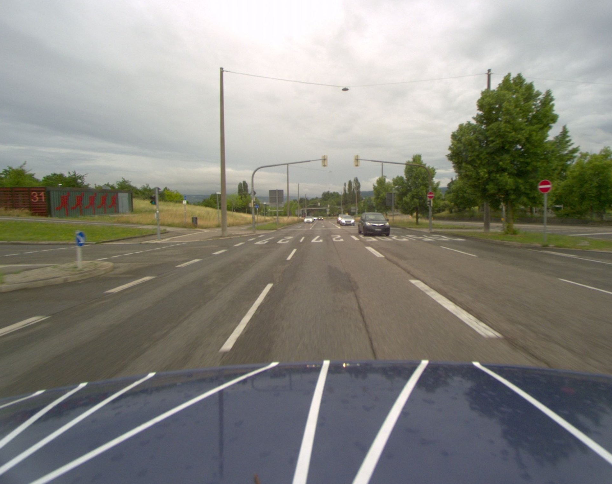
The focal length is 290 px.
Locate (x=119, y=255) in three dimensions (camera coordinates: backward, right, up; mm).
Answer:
(-13098, -7810, -504)

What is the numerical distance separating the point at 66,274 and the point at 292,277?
19.7ft

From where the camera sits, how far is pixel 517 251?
37.8ft

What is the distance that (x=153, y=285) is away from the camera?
7760mm

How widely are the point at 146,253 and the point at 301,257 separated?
744 centimetres

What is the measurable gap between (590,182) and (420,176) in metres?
19.0

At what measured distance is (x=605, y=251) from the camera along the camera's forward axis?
1094cm

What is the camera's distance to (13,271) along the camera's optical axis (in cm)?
938

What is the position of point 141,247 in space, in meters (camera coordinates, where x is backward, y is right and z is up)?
(-15.80, -8.38, -0.24)

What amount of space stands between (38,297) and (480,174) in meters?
18.8

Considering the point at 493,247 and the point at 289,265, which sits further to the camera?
the point at 493,247

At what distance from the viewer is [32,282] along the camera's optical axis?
7.53 metres

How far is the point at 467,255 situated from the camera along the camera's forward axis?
10485 millimetres

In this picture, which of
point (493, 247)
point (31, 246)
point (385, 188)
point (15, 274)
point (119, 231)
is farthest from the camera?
point (385, 188)

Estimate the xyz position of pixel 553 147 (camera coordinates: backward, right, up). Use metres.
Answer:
(-14.09, 13.24, 4.98)

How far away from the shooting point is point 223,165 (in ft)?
68.3

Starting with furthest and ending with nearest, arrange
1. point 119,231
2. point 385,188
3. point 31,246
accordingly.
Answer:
point 385,188 > point 119,231 > point 31,246

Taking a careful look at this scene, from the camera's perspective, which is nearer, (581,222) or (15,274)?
(15,274)

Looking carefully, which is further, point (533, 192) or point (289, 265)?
point (533, 192)

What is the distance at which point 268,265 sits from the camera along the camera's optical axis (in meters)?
9.93

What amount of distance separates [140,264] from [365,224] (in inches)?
539

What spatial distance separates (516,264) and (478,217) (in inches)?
2136

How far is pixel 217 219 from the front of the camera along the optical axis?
39639 mm
